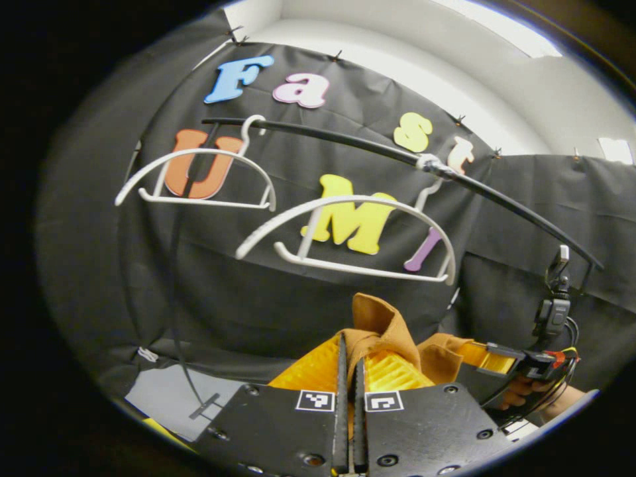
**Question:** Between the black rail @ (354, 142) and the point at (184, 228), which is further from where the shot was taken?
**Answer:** The point at (184, 228).

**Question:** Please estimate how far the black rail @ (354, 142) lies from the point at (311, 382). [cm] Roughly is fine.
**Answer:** 28 centimetres.

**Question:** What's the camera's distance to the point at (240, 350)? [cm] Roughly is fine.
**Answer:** 89 centimetres.

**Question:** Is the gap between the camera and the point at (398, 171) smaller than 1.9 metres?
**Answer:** Yep.

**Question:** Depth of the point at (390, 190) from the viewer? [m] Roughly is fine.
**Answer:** 0.78 metres.

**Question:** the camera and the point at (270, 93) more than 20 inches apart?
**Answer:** Yep.

